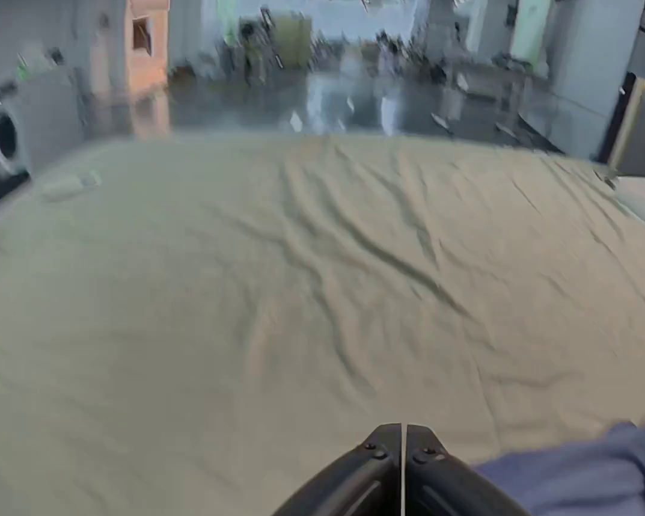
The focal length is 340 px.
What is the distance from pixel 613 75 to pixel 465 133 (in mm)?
1518

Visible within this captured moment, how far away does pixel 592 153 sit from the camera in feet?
7.191

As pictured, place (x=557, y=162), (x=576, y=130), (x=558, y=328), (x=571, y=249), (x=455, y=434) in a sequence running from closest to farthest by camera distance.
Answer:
(x=455, y=434) → (x=558, y=328) → (x=571, y=249) → (x=557, y=162) → (x=576, y=130)

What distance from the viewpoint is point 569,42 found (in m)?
2.466

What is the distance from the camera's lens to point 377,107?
3894 millimetres

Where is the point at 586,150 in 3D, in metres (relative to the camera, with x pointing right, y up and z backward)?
(2.238, 1.015, -2.267)

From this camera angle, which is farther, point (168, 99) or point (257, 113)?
point (168, 99)

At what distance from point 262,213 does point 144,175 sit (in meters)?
0.380

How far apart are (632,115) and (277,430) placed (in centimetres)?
140.4

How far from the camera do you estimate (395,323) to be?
13.49 inches

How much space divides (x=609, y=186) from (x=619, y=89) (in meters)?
2.088

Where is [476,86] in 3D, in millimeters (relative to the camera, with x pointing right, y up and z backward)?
(2526, 3094, -5110)

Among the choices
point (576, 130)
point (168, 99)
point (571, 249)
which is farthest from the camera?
point (168, 99)

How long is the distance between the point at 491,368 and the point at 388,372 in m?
0.102

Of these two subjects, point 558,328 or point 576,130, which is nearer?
point 558,328

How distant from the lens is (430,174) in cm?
69.6

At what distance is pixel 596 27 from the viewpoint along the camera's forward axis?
1952mm

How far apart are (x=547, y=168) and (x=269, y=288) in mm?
879

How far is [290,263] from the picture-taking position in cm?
42.9

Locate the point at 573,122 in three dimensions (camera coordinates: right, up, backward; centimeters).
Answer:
(230.2, 137.8, -248.5)

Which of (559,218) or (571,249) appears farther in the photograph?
(559,218)

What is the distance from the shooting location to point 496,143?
2.825m

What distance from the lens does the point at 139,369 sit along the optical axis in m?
0.297
